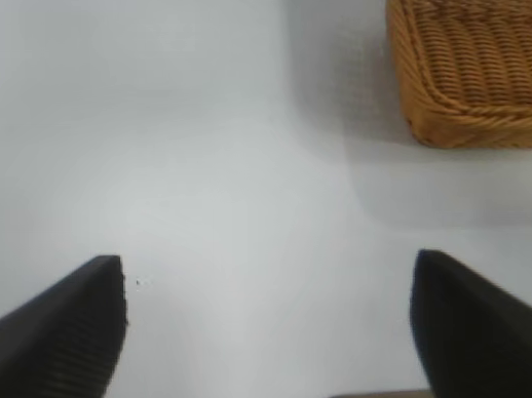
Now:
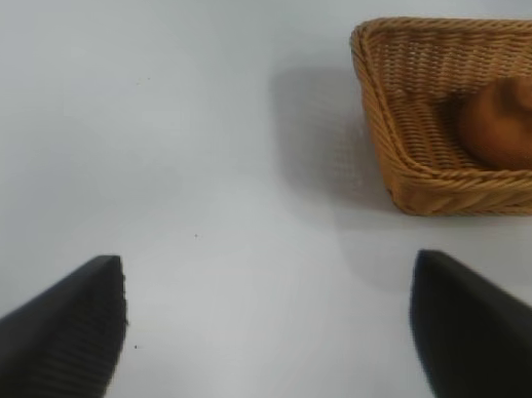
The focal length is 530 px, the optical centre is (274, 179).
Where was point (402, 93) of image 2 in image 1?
[431, 7]
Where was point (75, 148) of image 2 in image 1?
[66, 62]
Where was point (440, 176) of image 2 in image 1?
[469, 112]
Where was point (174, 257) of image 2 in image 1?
[174, 188]
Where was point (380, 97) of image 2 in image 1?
[408, 16]
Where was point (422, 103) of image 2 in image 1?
[453, 18]
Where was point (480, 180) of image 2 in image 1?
[514, 116]
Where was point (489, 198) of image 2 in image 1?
[520, 135]
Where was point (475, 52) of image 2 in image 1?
out of view
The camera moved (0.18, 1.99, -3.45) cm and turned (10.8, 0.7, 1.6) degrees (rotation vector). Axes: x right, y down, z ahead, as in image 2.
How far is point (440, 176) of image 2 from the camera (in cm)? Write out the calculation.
Same point in image 1: (469, 112)
Lens distortion: small
Corrected for the turn = (469, 112) rotated by (-10.8, -0.7, -1.6) degrees = (460, 207)
Parallax in y = 207 - 176 = 31 px
Pixels from centre = 207 - 179 = 28 px
Depth = (focal length × move down - pixels from centre × move ahead) / parallax = (530 × 1.99 - 28 × (-3.45)) / 31 = (1054.7 - (-96.6)) / 31 = 1151.3 / 31 = 37.1 cm
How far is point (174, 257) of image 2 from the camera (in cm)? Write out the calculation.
Same point in image 1: (174, 188)
Lens distortion: small
Corrected for the turn = (174, 188) rotated by (-10.8, -0.7, -1.6) degrees = (167, 293)
Parallax in y = 293 - 257 = 36 px
Pixels from centre = 293 - 179 = 114 px
Depth = (focal length × move down - pixels from centre × move ahead) / parallax = (530 × 1.99 - 114 × (-3.45)) / 36 = (1054.7 - (-393.3)) / 36 = 1448 / 36 = 40.2 cm
